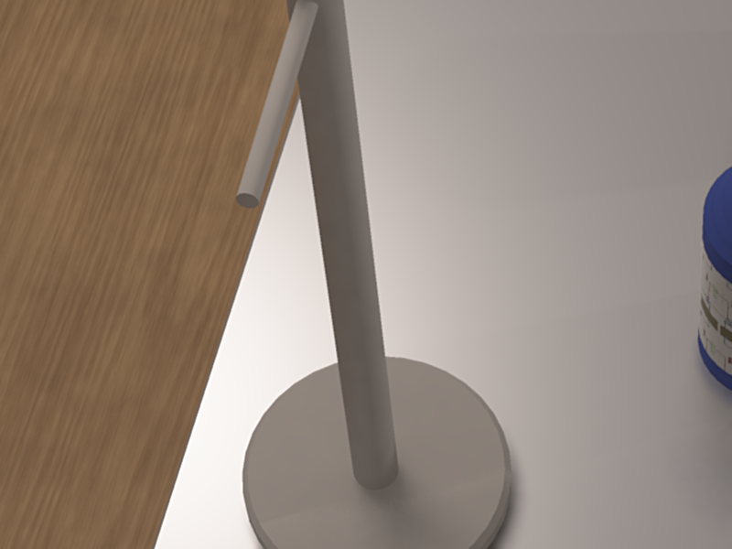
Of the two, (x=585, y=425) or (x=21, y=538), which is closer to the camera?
(x=585, y=425)

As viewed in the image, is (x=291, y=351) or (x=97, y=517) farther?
(x=97, y=517)

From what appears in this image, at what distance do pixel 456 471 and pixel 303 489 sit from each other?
7.3cm

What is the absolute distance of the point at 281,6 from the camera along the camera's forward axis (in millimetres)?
2613

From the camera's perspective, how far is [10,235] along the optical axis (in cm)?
251.5

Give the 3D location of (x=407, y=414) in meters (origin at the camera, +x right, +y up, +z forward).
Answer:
(0.020, -0.067, 1.586)

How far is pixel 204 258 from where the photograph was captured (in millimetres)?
2493

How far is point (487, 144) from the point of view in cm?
168.2

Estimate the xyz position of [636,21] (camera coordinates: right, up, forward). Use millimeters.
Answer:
(141, 132, 1716)

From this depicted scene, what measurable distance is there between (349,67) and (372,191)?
38.8cm

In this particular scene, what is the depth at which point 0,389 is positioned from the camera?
2.444 metres

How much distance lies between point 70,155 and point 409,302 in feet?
3.133

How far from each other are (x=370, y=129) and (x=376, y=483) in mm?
218

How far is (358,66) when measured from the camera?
1713mm

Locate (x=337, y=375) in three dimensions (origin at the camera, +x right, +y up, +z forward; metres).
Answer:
(-0.014, -0.049, 1.600)

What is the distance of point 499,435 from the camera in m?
1.576

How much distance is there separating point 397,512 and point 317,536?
0.130 ft

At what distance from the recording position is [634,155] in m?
1.673

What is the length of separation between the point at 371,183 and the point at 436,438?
16.1cm

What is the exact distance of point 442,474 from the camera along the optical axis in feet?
5.142

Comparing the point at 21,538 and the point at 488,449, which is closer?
the point at 488,449
